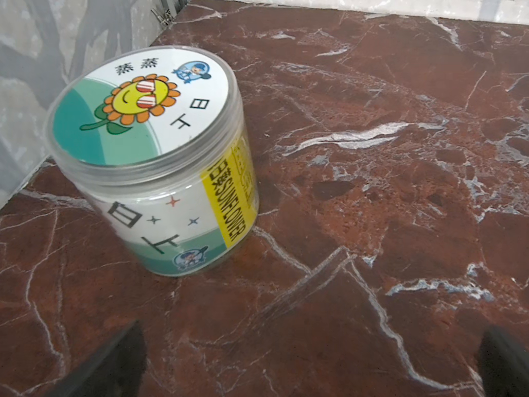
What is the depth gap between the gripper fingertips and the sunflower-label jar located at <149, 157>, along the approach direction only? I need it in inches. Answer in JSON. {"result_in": 2.4}
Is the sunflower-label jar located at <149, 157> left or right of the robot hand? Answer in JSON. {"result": "left"}
